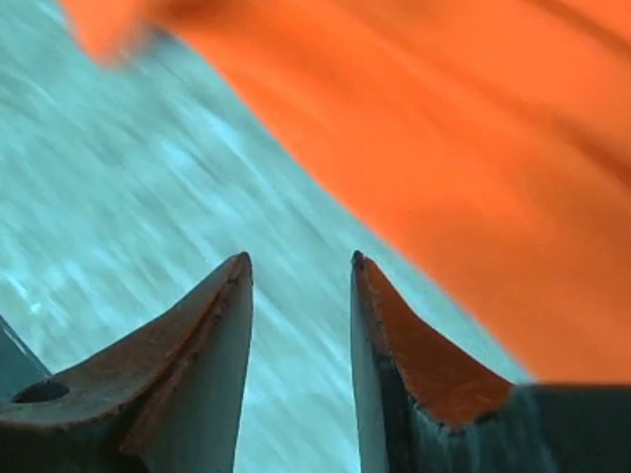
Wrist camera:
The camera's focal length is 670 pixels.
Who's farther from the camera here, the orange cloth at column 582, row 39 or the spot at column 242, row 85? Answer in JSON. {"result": "spot at column 242, row 85"}
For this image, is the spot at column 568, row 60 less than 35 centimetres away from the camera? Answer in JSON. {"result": true}
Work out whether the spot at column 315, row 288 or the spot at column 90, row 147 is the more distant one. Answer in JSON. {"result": "spot at column 90, row 147"}
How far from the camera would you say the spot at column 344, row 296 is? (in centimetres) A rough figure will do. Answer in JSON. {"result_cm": 24}
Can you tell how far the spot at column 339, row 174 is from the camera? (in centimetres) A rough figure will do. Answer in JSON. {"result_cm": 20}
